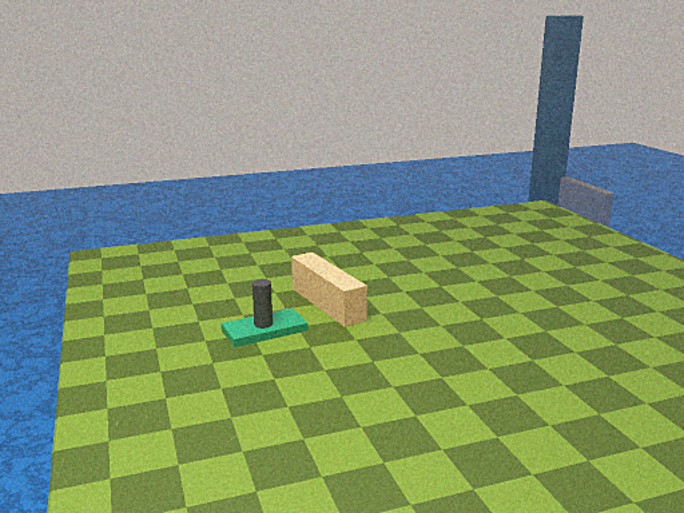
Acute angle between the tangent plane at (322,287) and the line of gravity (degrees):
0
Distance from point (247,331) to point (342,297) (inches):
4.0
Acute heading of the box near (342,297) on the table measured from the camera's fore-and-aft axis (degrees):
31
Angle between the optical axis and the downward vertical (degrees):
70
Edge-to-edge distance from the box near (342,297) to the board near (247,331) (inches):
1.3
